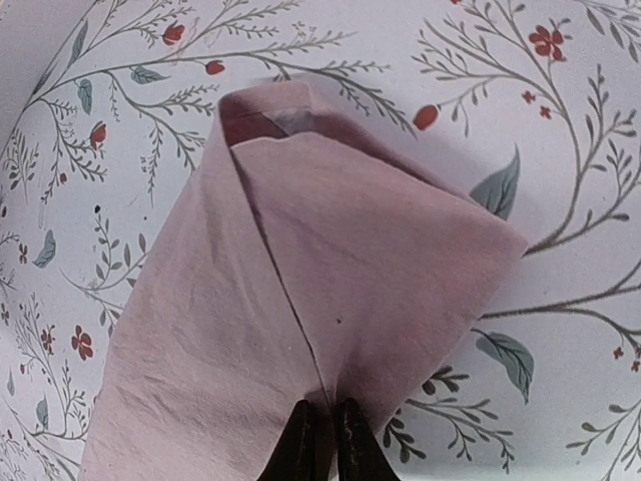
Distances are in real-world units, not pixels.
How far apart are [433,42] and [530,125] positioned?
0.125 feet

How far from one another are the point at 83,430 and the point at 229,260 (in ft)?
0.456

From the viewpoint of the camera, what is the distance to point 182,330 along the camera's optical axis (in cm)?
10.3

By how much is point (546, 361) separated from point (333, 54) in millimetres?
114

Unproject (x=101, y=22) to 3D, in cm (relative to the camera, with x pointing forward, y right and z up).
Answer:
(12.3, -11.1, 10.9)

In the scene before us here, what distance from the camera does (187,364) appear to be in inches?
4.05

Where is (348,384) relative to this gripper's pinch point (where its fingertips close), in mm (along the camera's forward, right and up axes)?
(-2, 6, 11)

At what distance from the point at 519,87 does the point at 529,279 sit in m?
0.056

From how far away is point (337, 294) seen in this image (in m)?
0.093

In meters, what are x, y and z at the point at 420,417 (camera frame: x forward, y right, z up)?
(0.091, 0.030, -0.054)

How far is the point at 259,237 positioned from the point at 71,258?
0.099 metres

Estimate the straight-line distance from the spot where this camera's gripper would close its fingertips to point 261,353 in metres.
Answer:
0.027

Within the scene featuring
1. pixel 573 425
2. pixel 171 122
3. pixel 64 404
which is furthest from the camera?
pixel 64 404

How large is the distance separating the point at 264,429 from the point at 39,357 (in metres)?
0.145

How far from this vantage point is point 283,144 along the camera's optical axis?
0.097m

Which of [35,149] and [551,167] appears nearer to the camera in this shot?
[551,167]

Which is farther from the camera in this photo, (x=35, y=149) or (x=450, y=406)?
(x=35, y=149)

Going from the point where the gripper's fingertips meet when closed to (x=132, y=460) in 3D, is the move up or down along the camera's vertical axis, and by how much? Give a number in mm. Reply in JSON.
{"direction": "down", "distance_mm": 46}

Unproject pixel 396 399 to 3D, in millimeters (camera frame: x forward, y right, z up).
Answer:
(90, 21, -46)

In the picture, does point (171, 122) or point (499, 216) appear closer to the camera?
point (499, 216)

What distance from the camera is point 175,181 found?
0.110 metres

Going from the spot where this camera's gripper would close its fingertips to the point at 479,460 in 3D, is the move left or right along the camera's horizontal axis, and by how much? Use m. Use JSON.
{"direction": "right", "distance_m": 0.049}

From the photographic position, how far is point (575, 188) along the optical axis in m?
0.080

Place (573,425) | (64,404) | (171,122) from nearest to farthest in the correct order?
1. (573,425)
2. (171,122)
3. (64,404)

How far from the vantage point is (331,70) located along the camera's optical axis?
9.6 cm

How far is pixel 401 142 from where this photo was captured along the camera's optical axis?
9.2 centimetres

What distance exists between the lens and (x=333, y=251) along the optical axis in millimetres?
93
